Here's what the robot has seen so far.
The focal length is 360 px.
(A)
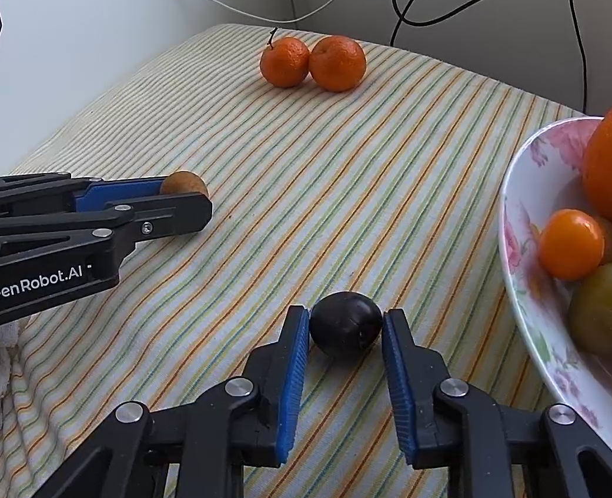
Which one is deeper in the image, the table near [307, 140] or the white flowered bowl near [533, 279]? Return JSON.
{"value": "table"}

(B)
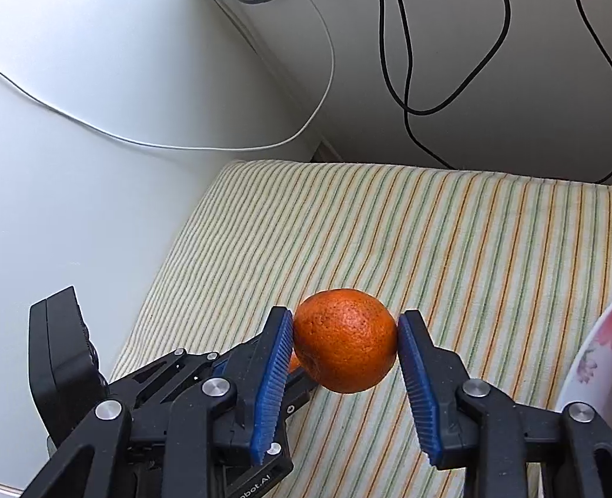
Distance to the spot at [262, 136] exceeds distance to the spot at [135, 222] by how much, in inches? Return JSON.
{"value_in": 3.9}

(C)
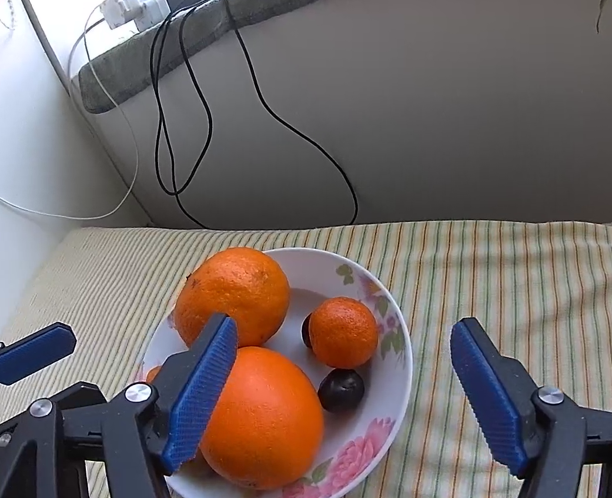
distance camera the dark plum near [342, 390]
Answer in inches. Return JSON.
{"value_in": 7.0}

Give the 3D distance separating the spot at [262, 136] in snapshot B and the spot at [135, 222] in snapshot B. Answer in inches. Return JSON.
{"value_in": 7.6}

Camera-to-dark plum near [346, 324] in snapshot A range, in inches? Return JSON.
{"value_in": 4.5}

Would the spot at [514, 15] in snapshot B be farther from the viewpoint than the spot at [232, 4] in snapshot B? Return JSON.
{"value": false}

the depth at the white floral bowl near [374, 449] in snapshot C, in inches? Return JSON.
{"value_in": 5.8}

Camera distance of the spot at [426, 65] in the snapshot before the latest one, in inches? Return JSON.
{"value_in": 12.0}

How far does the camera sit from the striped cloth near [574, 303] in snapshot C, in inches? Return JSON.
{"value_in": 7.0}

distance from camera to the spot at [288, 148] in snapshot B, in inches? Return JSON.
{"value_in": 18.9}

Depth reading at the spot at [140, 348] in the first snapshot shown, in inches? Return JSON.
{"value_in": 5.4}

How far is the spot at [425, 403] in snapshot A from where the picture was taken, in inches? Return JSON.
{"value_in": 2.8}

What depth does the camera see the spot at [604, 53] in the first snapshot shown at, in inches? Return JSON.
{"value_in": 8.9}

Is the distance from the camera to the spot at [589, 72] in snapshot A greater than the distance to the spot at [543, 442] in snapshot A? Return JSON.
{"value": true}

